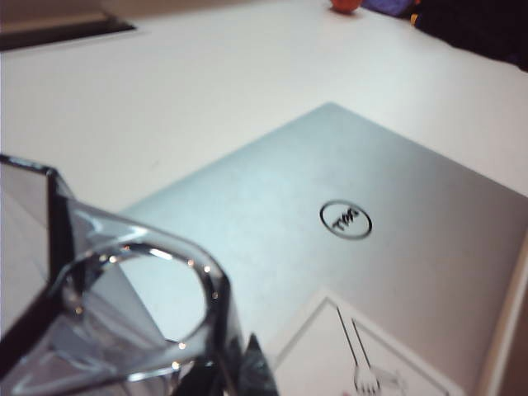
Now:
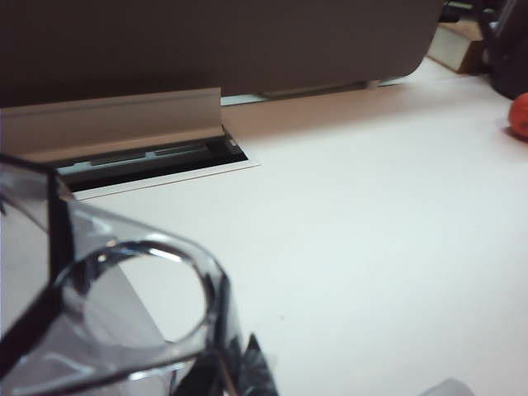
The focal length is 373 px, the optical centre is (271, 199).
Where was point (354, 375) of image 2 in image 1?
[273, 122]
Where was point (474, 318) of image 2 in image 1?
[336, 94]
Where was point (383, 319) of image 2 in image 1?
[281, 100]
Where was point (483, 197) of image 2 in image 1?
[326, 45]
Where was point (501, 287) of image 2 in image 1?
[348, 81]
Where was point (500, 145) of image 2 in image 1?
[329, 20]
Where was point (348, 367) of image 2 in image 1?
[268, 120]
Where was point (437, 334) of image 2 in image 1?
[317, 102]
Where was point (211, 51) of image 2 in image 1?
out of view
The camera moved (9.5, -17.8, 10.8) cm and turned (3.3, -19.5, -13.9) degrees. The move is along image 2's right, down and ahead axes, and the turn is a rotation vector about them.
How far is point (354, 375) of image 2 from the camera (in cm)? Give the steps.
In image 1: (273, 122)
Lens distortion: small
With the camera's turn undone = (273, 122) rotated by (-3.3, 19.5, 13.9) degrees = (421, 159)
Shift in y = 159 - 375 = -216 px
Pixels from centre = 159 - 199 = -40 px
Depth = (focal length * move down - pixels from centre * move ahead) / shift = (373 * (-17.8) - (-40) * 10.8) / (-216) = (-6639.4 - (-432)) / (-216) = -6207.4 / (-216) = 28.7 cm
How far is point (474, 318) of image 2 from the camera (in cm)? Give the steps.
In image 1: (336, 94)
Lens distortion: small
With the camera's turn undone = (336, 94) rotated by (-3.3, 19.5, 13.9) degrees = (503, 141)
Shift in y = 141 - 318 = -177 px
Pixels from centre = 141 - 199 = -58 px
Depth = (focal length * move down - pixels from centre * move ahead) / shift = (373 * (-17.8) - (-58) * 10.8) / (-177) = (-6639.4 - (-626.4)) / (-177) = -6013 / (-177) = 34.0 cm
